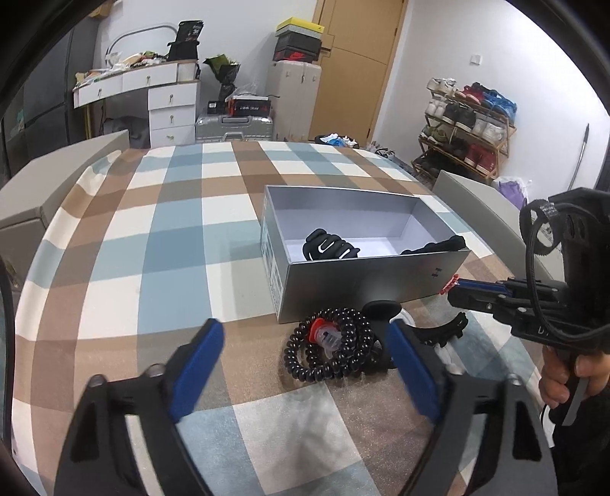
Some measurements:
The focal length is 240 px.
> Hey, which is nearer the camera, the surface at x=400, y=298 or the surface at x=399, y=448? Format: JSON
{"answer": "surface at x=399, y=448"}
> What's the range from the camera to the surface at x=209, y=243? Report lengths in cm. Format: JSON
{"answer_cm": 22.2}
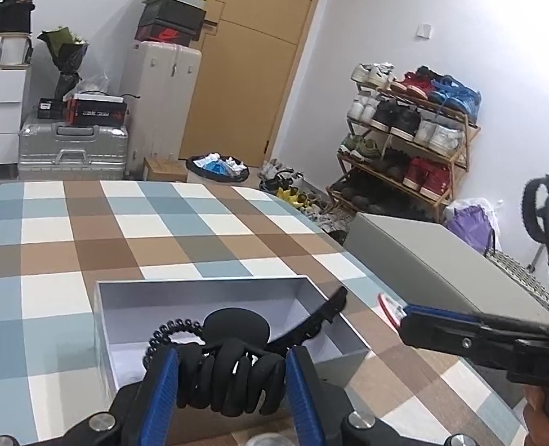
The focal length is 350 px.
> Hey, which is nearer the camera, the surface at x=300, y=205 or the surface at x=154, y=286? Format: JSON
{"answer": "surface at x=154, y=286"}
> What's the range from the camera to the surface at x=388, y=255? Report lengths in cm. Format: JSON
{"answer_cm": 55.9}
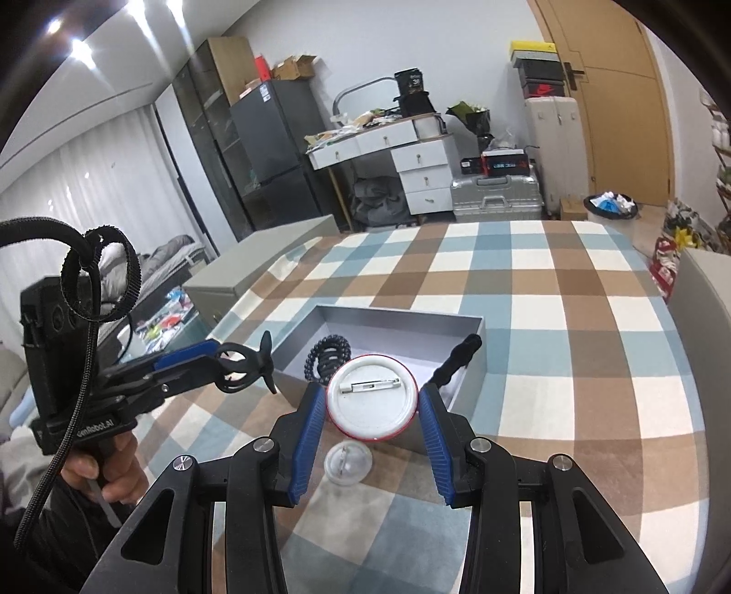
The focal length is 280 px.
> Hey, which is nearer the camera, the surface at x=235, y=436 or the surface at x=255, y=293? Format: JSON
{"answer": "surface at x=235, y=436"}
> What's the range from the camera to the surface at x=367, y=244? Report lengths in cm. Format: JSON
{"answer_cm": 59.2}
